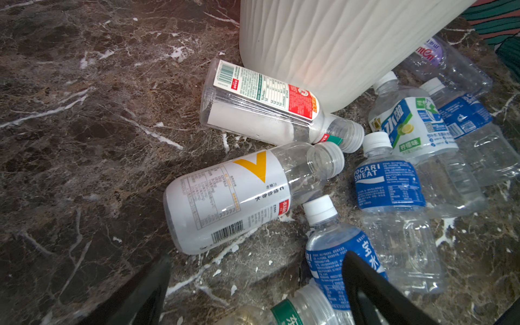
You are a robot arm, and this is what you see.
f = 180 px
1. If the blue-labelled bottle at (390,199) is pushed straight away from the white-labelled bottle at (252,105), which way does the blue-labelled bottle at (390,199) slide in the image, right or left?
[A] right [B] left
[A]
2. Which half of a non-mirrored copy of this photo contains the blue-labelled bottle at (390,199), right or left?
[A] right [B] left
[A]
